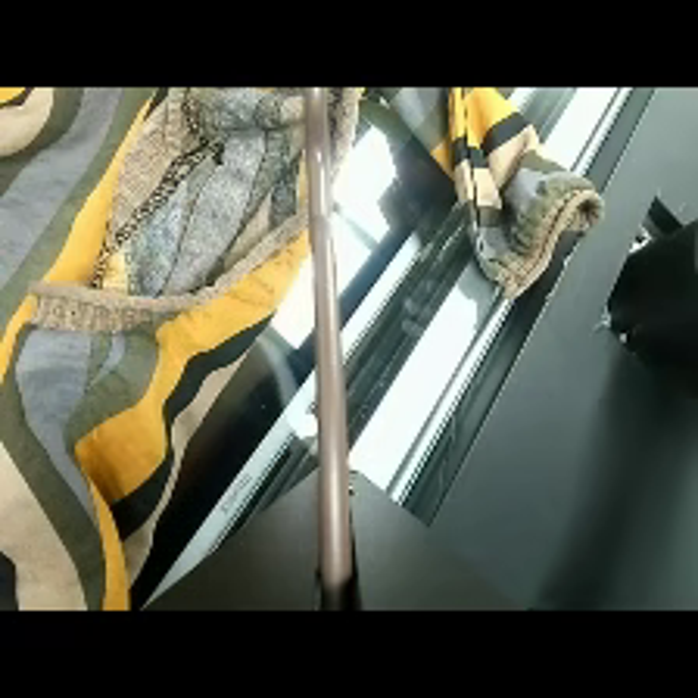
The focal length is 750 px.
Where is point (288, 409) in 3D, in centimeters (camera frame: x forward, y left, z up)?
(38.2, 1.9, -2.4)

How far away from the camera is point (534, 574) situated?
412 mm

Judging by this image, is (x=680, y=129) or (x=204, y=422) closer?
(x=204, y=422)

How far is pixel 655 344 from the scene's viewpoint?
50.0 centimetres

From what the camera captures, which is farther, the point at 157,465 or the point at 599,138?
the point at 599,138

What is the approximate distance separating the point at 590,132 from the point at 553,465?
28.9 cm

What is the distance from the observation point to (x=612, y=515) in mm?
457

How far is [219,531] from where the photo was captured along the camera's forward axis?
1.134 ft

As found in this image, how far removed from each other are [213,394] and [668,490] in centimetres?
31.4

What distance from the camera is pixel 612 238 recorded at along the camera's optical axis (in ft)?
1.665

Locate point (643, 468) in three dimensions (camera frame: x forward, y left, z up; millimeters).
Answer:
(484, -206, -69)

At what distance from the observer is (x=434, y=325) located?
1.458 feet

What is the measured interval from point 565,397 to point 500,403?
0.057 metres

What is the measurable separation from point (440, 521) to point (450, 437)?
0.048 metres

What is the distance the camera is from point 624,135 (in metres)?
0.554

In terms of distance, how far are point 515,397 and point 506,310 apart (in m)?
0.057

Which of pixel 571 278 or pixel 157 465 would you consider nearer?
pixel 157 465

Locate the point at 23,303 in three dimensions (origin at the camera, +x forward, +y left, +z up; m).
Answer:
(0.317, 0.128, 0.025)

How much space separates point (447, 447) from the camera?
0.411 metres

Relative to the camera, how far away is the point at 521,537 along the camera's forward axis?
416mm

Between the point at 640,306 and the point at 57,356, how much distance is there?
1.207 ft
